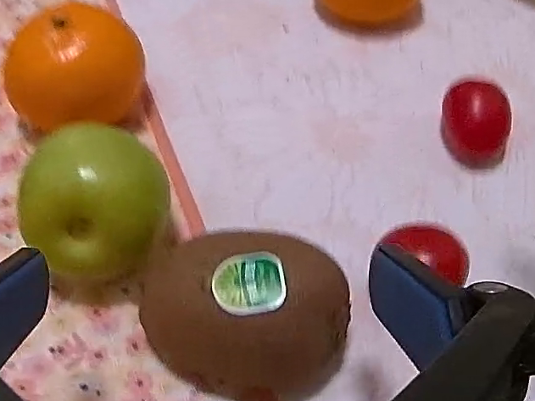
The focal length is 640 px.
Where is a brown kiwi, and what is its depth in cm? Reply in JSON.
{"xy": [246, 314], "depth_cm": 17.0}
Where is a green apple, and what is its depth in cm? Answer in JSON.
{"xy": [93, 200], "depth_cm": 19.5}
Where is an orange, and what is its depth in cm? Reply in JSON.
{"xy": [74, 66], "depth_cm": 24.9}
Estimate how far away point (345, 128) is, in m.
0.270
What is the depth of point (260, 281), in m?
0.176
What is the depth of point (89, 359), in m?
0.199
